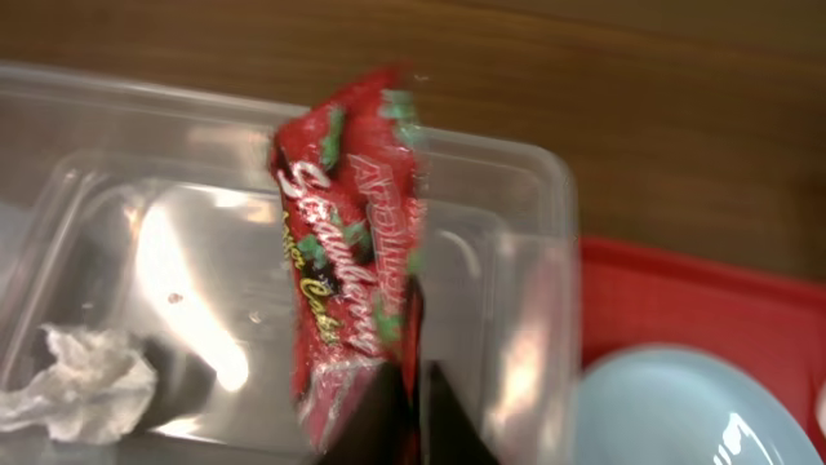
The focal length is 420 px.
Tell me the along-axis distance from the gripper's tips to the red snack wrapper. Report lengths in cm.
1.7 cm or so.

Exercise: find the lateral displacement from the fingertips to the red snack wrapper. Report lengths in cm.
About 1.4 cm to the left.

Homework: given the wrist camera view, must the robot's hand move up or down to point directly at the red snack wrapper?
Head up to aim at the red snack wrapper.

